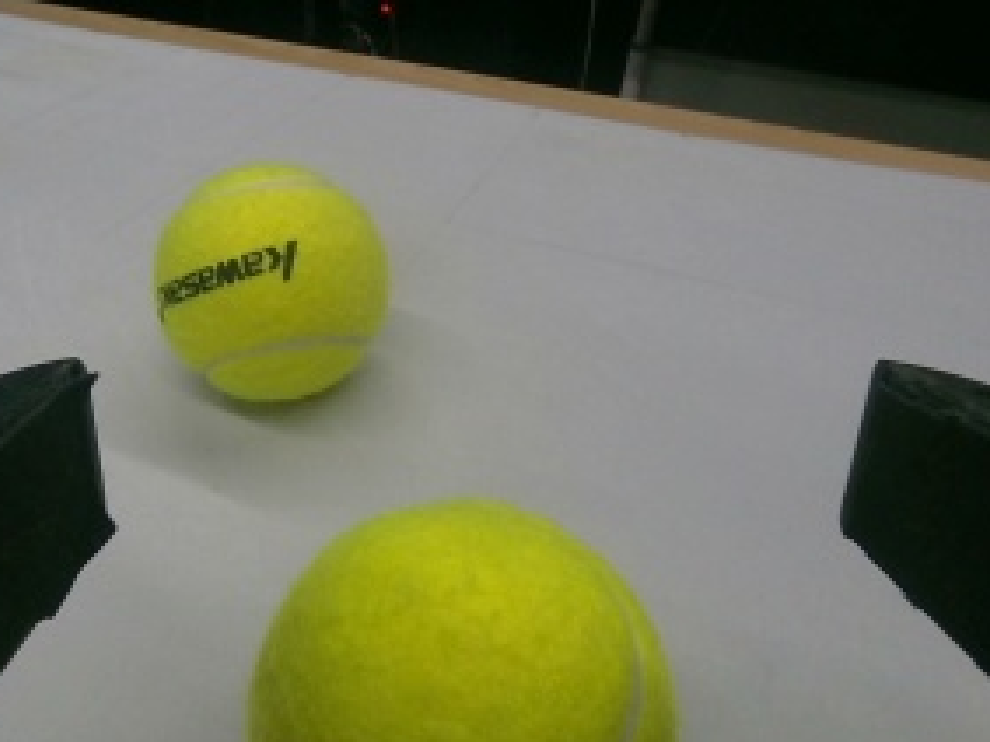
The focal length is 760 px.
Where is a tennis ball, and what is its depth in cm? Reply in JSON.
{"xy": [463, 663], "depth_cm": 9.2}
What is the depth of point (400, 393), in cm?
23.1
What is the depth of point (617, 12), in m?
1.473
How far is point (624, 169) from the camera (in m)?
0.361
